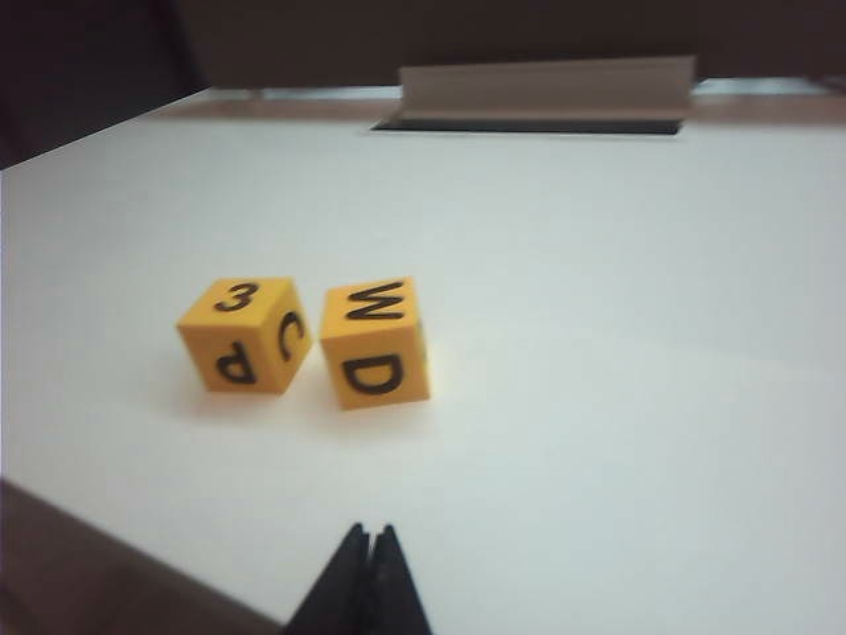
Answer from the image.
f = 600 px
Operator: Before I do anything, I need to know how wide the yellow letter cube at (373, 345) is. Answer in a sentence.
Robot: Measured across, the yellow letter cube at (373, 345) comes to 4.9cm.
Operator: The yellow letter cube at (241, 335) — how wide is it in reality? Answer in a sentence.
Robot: For the yellow letter cube at (241, 335), the width is 7.3cm.
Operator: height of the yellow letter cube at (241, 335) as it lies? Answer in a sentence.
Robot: The yellow letter cube at (241, 335) stands 5.5cm high.
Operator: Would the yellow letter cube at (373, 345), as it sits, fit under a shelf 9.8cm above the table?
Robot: Yes
